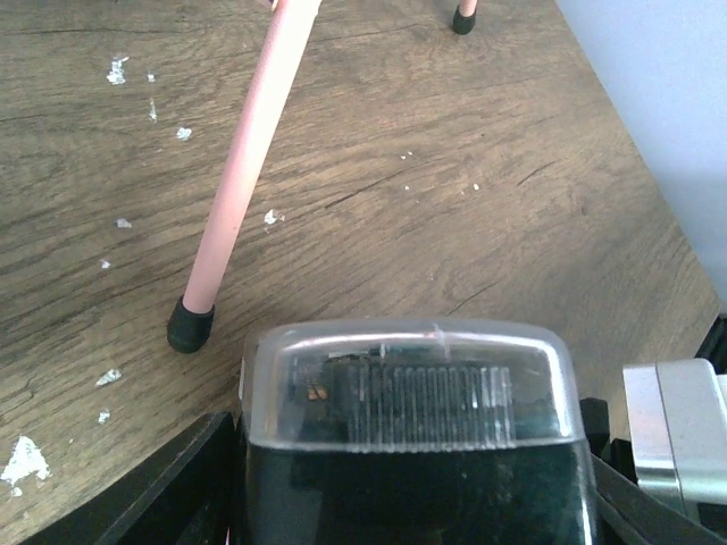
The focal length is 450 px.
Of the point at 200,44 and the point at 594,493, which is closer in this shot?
the point at 594,493

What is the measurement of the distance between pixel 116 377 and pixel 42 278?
0.06m

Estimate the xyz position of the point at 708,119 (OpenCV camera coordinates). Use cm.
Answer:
(38.6, -17.8, 49.9)

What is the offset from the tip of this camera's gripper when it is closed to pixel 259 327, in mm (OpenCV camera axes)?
(-60, -7, 148)

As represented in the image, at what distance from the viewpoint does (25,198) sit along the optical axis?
0.20 meters

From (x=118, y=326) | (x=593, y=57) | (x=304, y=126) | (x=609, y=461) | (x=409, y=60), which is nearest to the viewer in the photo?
(x=609, y=461)

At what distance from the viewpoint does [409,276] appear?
0.993ft

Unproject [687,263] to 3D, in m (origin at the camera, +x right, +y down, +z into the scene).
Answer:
(0.369, -0.014, 0.508)

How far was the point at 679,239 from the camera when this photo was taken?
514mm

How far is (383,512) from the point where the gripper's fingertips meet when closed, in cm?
3.2

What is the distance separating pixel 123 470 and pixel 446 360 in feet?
0.62

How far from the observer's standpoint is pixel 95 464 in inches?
7.51

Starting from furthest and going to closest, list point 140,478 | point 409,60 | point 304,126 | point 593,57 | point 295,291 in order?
point 593,57 → point 409,60 → point 304,126 → point 295,291 → point 140,478

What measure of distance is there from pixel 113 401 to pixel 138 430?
0.02 m

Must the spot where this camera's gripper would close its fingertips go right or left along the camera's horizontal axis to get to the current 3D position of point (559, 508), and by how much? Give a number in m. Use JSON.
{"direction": "right", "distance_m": 0.024}

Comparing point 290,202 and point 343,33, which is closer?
point 290,202

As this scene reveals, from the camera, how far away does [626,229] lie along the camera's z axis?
460mm

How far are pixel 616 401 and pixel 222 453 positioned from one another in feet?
1.28

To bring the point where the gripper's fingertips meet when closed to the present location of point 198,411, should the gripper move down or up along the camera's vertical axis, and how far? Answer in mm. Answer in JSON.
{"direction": "down", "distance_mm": 31}

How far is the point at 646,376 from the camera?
131 millimetres

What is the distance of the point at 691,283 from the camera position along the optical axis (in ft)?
1.64

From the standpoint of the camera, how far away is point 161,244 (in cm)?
22.8

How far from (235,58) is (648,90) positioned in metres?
0.50

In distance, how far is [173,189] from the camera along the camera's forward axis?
0.783 feet

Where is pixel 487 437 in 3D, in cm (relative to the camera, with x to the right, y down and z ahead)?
(1.8, 2.4, 6.7)

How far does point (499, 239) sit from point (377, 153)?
121 mm

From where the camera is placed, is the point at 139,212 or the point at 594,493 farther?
the point at 139,212
